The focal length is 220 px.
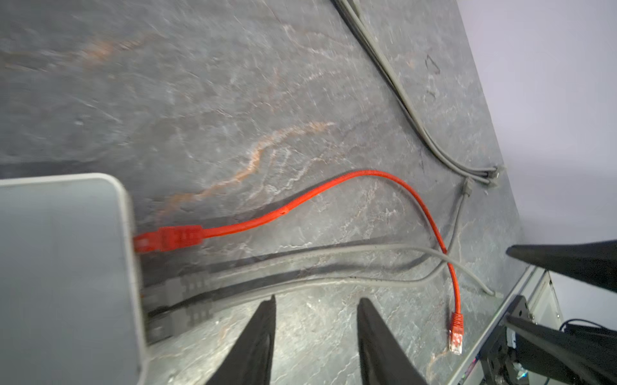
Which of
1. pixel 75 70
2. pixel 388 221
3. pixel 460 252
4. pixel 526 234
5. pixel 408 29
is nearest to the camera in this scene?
pixel 75 70

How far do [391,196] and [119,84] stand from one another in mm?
263

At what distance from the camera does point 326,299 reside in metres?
0.190

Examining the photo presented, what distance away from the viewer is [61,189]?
4.13 inches

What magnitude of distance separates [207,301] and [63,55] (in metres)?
0.160

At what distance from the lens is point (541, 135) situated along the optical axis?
1.607ft

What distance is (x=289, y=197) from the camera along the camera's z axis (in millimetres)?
189

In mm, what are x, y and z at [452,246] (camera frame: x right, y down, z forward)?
(198, 76, 307)

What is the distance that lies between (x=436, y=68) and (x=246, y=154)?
405 millimetres

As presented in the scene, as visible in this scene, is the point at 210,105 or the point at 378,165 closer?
the point at 210,105

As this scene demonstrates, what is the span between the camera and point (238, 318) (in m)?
0.149

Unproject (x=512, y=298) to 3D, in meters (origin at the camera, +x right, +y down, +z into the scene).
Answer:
(0.365, 0.187, 0.396)

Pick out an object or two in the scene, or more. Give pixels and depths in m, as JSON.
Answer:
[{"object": "pale switch", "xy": [67, 266], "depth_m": 0.103}]

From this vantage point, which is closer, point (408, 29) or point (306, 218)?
point (306, 218)

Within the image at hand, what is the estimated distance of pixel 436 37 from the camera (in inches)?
16.89

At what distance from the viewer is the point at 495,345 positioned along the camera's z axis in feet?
1.042

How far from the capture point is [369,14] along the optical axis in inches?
12.24

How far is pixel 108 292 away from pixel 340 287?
0.530 feet
